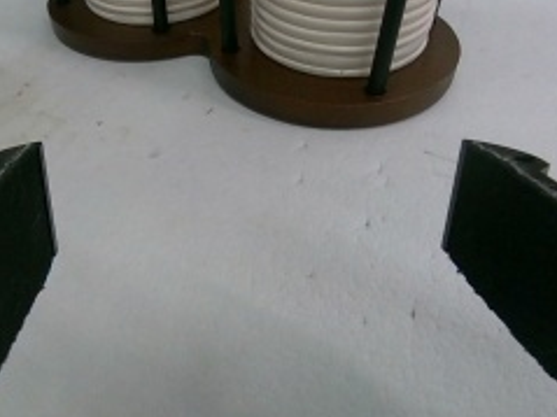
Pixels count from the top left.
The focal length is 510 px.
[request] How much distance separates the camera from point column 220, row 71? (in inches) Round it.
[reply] 8 in
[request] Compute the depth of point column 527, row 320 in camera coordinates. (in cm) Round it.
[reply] 9 cm
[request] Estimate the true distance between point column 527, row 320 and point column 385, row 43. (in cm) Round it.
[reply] 12 cm
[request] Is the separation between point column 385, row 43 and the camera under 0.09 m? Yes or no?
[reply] no
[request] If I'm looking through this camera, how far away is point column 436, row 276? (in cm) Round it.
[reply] 15 cm
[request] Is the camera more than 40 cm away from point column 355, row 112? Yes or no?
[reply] no
